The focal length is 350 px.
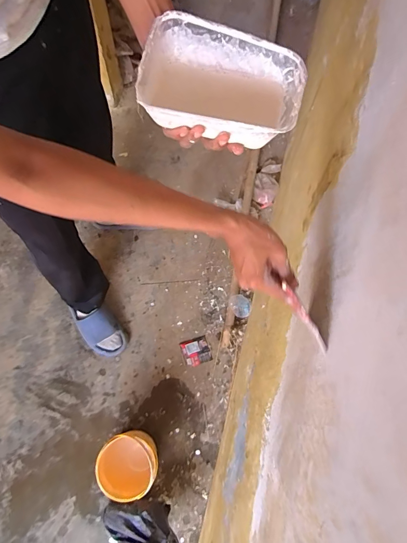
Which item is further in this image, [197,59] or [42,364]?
[42,364]

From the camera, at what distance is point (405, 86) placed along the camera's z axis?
41.9cm

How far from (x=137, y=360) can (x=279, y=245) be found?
87.5cm

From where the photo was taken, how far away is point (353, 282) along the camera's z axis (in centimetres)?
42.7

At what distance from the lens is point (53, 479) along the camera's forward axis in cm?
106.8

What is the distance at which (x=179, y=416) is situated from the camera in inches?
44.36

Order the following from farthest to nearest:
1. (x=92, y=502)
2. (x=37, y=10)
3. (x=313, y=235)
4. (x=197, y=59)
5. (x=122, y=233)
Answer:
(x=122, y=233) > (x=92, y=502) > (x=313, y=235) > (x=37, y=10) > (x=197, y=59)

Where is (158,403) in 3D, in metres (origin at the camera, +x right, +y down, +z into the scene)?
(-0.148, 0.431, 1.140)

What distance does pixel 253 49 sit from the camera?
1.300 feet

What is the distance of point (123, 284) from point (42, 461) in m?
0.608

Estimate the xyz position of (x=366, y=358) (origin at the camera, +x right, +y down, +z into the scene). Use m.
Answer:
(0.163, 0.087, 0.349)

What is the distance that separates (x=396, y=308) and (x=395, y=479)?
14.0 cm

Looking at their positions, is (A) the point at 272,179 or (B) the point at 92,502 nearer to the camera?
(B) the point at 92,502

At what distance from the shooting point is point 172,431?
43.66 inches

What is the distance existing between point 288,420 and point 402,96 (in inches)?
18.23

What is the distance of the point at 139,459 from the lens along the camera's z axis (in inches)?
36.91

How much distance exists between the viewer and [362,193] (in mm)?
477

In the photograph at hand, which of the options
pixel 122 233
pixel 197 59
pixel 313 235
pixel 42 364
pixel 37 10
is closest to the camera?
pixel 197 59

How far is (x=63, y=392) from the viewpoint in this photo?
114.3 centimetres

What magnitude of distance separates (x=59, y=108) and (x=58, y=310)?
752 mm

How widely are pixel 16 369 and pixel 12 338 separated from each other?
104 millimetres

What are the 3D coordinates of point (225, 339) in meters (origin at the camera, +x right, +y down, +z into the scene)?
(0.075, 0.239, 1.221)

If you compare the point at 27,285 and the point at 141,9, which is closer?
the point at 141,9
